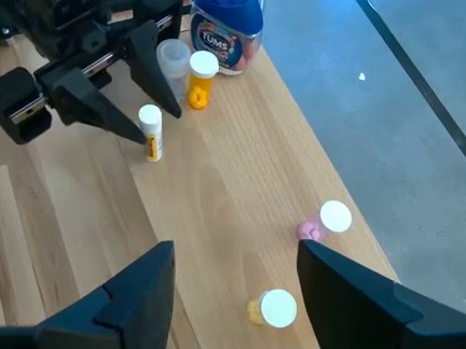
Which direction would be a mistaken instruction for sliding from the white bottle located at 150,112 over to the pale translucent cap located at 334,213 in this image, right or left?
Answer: Left
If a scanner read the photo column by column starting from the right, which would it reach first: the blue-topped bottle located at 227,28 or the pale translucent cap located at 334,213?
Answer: The pale translucent cap
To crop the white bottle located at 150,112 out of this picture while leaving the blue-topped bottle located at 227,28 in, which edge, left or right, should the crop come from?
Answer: Left
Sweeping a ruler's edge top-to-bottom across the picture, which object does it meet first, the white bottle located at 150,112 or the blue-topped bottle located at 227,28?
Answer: The blue-topped bottle
